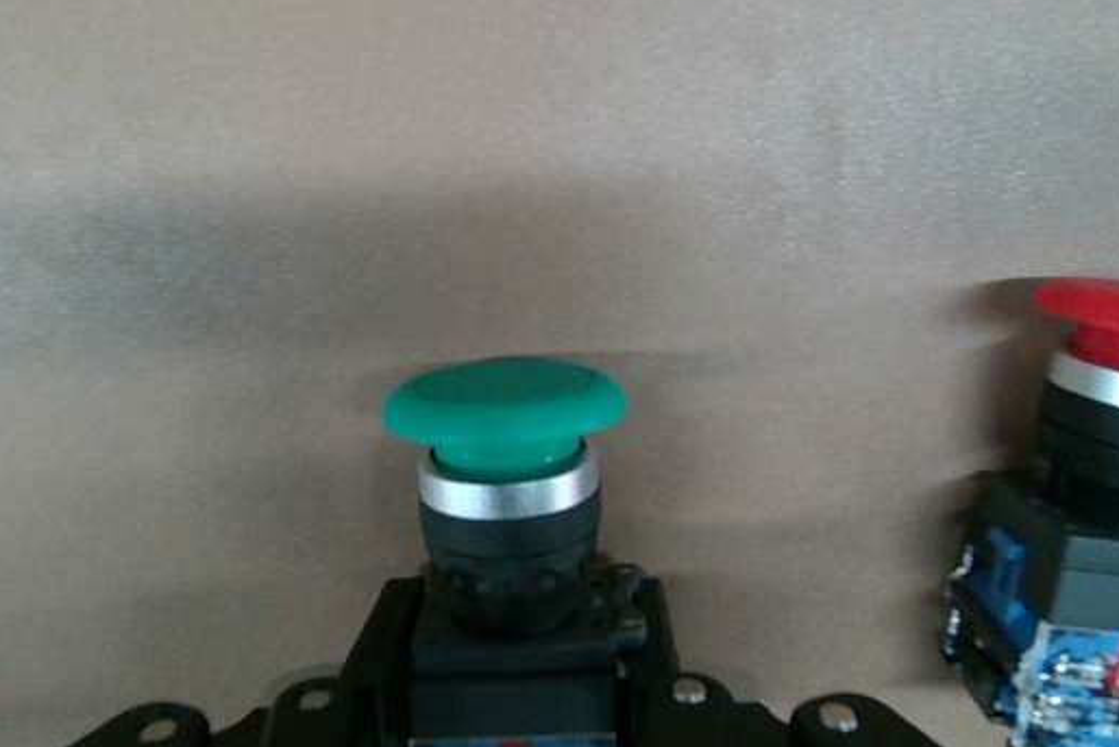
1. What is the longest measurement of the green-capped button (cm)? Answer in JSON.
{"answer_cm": 3.6}
